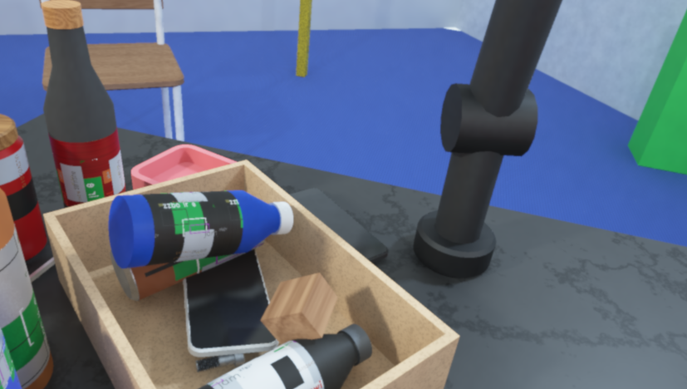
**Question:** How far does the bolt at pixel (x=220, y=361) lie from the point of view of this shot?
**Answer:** Approximately 416 mm.

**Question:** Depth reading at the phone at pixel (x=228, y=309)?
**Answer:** That's 448 mm.

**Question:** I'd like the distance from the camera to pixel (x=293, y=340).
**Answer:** Its depth is about 395 mm.

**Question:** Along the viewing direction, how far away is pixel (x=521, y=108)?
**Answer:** About 470 mm.

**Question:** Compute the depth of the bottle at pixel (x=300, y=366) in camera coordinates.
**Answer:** Close to 371 mm.

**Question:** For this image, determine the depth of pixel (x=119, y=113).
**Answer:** It's roughly 2570 mm from the lens.

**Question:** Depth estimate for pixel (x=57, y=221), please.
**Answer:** Roughly 446 mm from the viewpoint.

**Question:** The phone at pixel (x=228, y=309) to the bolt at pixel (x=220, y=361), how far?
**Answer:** 47 mm

